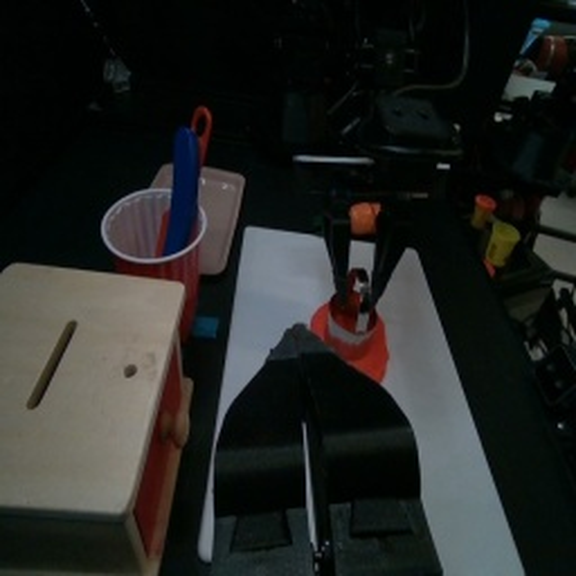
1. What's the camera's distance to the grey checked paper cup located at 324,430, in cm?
There isn't a grey checked paper cup in this view.
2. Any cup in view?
Yes
